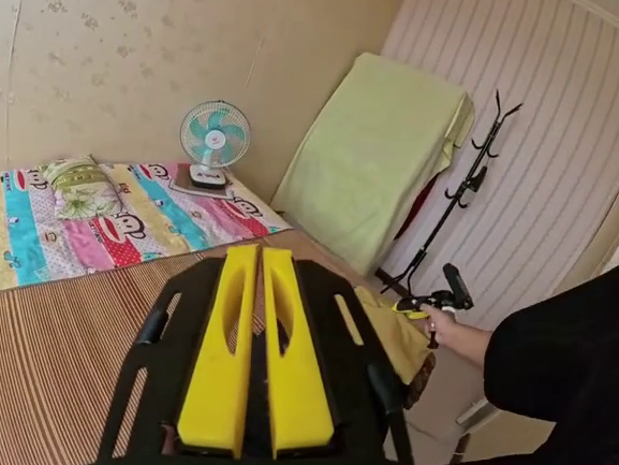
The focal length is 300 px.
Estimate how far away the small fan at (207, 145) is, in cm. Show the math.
Actual size: about 36.7 cm
Edges: (182, 145), (248, 145)
Size in the image = 248 - 182 = 66 px
Distance from the camera = focal length * actual size / size in the image = 300 * 36.7 / 66 = 166.8 cm
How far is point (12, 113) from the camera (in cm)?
105.1
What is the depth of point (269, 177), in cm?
236.3
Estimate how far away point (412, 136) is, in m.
1.790
